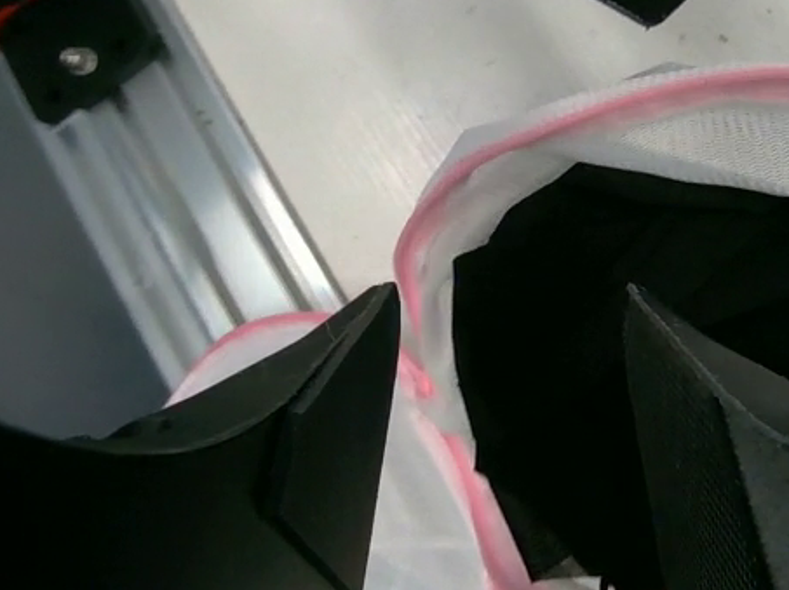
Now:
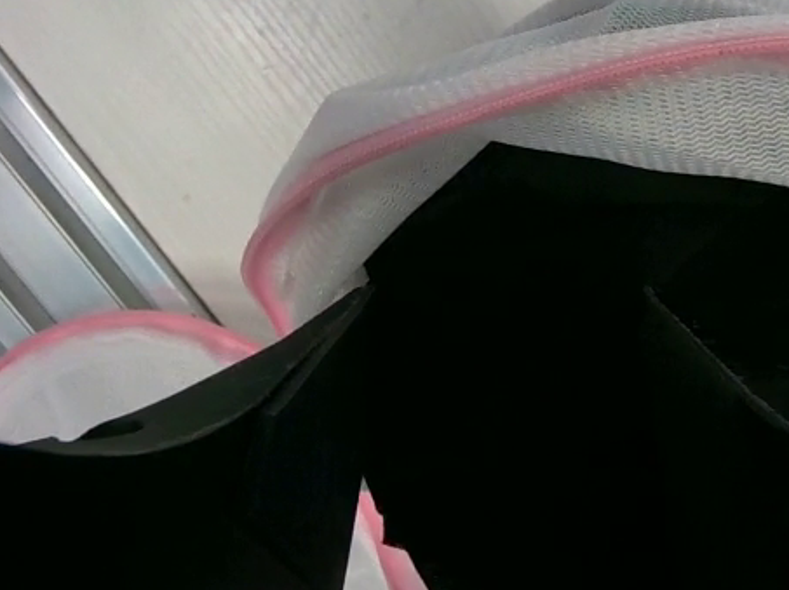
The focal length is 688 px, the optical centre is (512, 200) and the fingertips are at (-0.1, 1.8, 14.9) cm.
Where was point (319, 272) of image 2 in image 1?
[445, 261]
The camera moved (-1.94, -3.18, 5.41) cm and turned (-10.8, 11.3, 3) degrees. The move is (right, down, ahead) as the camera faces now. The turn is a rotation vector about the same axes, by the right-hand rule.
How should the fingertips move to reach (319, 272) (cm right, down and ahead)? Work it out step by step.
Match in image 1: (445, 261)
Lens distortion: small
Without the rotation = (445, 261) rotated by (10.8, -11.3, -3) degrees = (303, 138)
Shift in y = 138 - 272 = -134 px
Pixels from centre = 138 - 200 = -62 px
Depth = (focal length × move down - pixels from centre × move ahead) / shift = (688 × (-3.18) - (-62) × 5.41) / (-134) = (-2187.84 - (-335.42)) / (-134) = -1852.42 / (-134) = 13.8 cm
Right of the camera = (x - centre x) × depth / focal length = (319 - 512) × 13.8 / 688 = -3.9 cm
Down from the camera = (y - centre y) × depth / focal length = (272 - 200) × 13.8 / 688 = 1.4 cm
Offset = (right, down, depth) - fingertips = (-3.9, 1.4, 13.8) - (-0.1, 1.8, 14.9) = (-3.8, -0.4, -1.1) cm
If I closed now, would that point be between the fingertips? maybe
